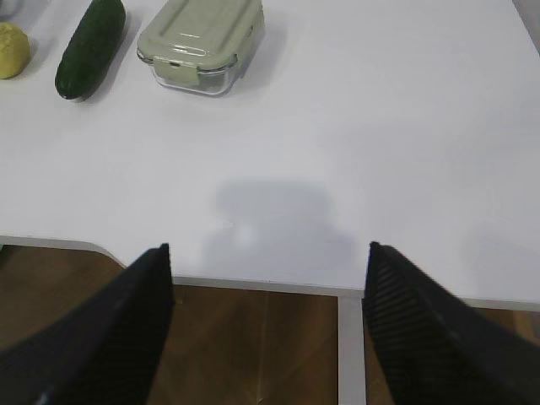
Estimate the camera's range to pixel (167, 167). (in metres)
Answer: 0.388
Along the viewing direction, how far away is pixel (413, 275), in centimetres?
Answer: 9.8
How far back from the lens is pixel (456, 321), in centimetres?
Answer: 7.9
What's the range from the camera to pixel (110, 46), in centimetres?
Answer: 47.2
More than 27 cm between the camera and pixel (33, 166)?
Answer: Yes.
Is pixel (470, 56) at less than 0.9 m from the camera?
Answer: Yes.
